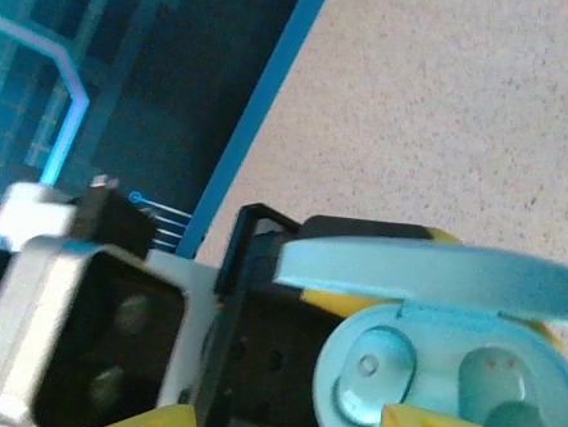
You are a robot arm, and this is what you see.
Tell me how far into the scene the cup at (500, 380) sits, measured from the camera. [centimetres] No need to be exact. Don't use digits.
Ten centimetres
Tell me how far into the scene point (155, 375) sits, measured from the camera. [centimetres] No need to be exact. Don't use digits.
Thirteen centimetres
Tell me how far into the scene point (125, 23) sits, measured from the camera. [centimetres] No need to be exact. Don't use digits.
Sixty-four centimetres
Tell me how far into the scene point (405, 344) sits, measured from the camera. [centimetres] No need to be exact. Don't use digits.
Eleven centimetres
